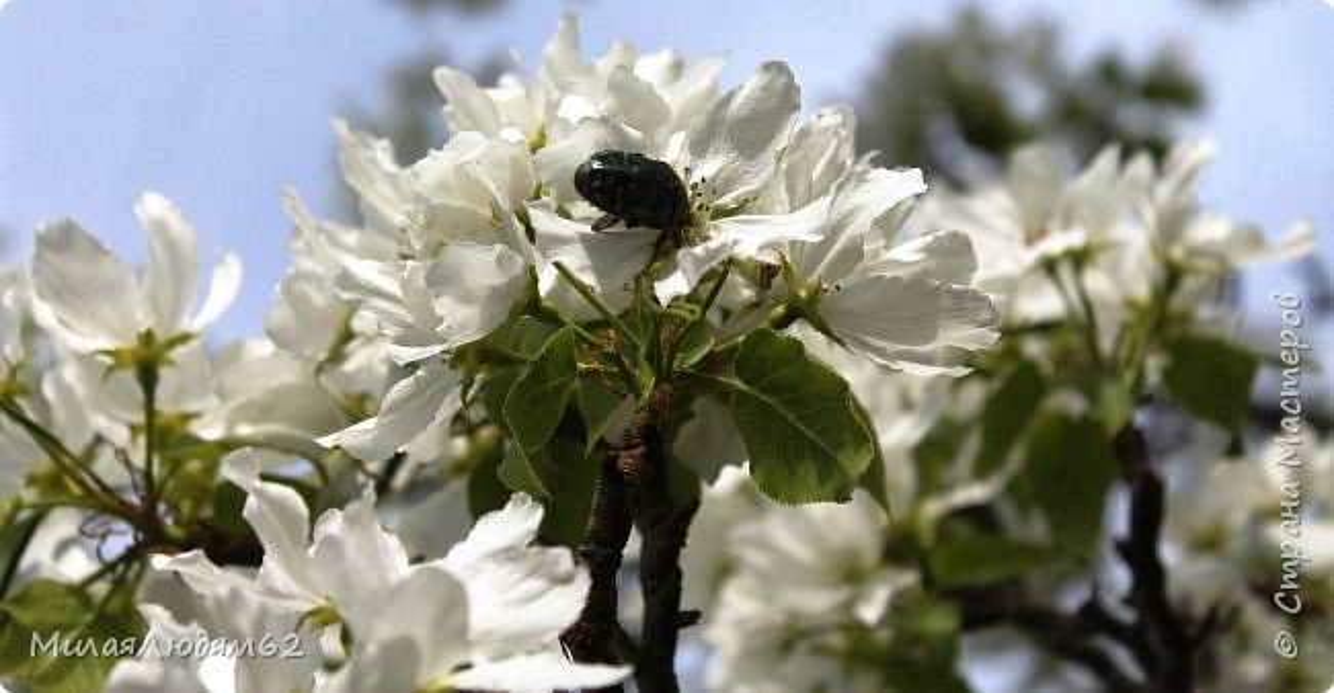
the white flower petal at (908, 314) distance from viewpoint (m) = 0.31
3D dist the green leaf at (797, 421) to the beetle's shiny shell at (635, 189) (m) = 0.04
distant one of the beetle's shiny shell, the flower stem at (148, 429) = flower stem
the green leaf at (797, 421) camera depth (m) = 0.30
